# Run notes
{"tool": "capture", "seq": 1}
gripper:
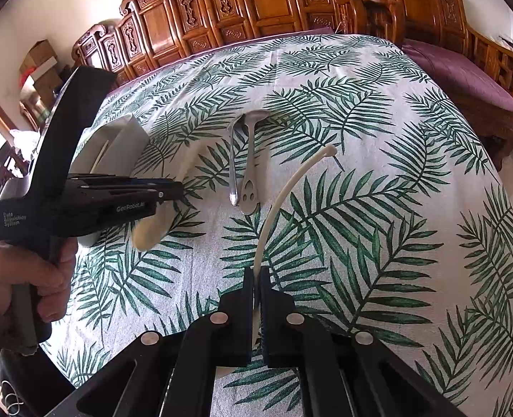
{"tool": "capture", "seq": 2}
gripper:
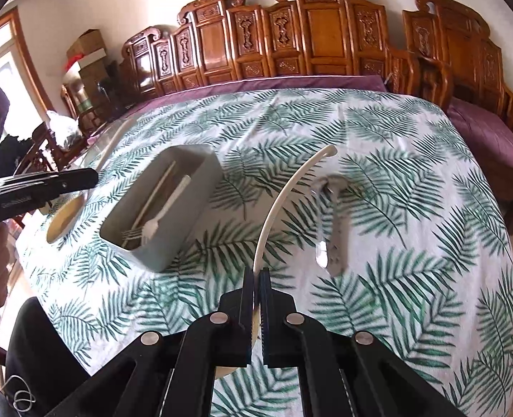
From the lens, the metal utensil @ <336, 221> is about twenty-six centimetres away.
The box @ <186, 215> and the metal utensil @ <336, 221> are nineteen centimetres apart.
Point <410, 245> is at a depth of twenty-one centimetres.
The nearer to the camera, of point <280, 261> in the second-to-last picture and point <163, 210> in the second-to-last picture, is point <280, 261> in the second-to-last picture.
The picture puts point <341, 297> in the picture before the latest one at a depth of thirteen centimetres.
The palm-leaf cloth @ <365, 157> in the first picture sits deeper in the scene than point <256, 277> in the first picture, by eight centimetres.
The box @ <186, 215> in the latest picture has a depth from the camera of twenty-nine centimetres.
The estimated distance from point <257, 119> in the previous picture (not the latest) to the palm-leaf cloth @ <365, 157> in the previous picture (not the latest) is fourteen centimetres.
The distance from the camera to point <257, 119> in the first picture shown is twenty-six centimetres.
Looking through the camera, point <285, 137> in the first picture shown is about twenty-four centimetres away.
